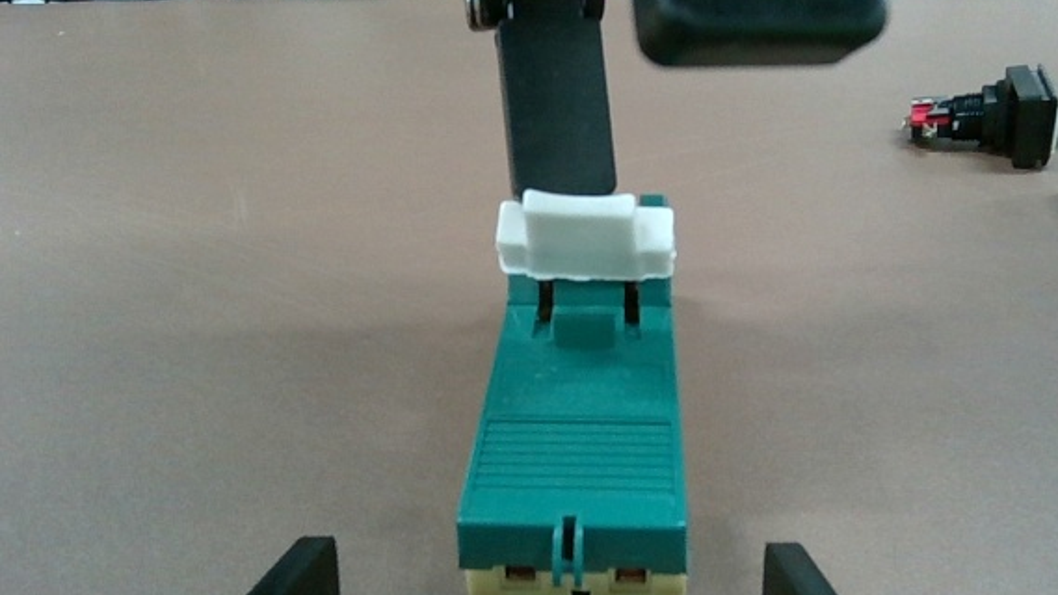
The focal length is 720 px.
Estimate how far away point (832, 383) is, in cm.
20.6
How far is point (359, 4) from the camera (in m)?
0.632
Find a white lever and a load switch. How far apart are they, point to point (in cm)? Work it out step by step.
White lever: pixel (586, 240), depth: about 17.3 cm
Load switch: pixel (579, 447), depth: about 14.6 cm
Offset in the image plane: about 4.4 cm
Depth offset = 17.3 - 14.6 = 2.7 cm
Total distance = sqrt(offset in the image plane^2 + depth offset^2) = sqrt(4.4^2 + 2.7^2) = 5.2 cm
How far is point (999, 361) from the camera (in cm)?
21.2
